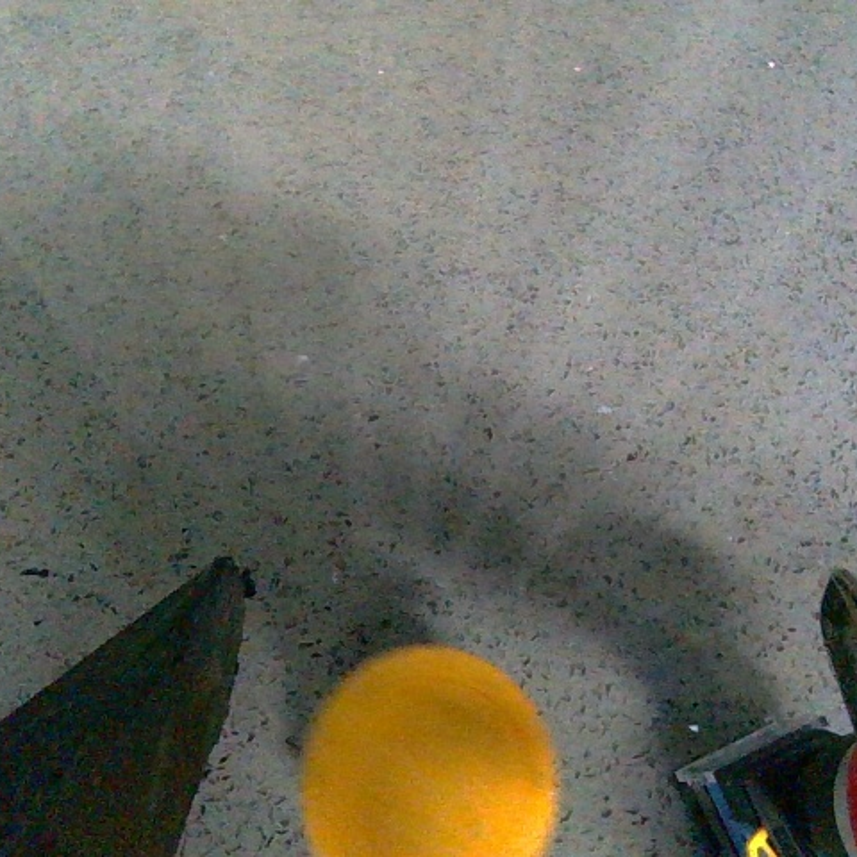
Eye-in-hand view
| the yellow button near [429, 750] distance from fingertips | 2.7 centimetres |
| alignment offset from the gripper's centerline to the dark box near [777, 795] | right: 5.4 centimetres; down: 6.2 centimetres |
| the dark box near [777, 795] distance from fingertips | 8.3 centimetres |
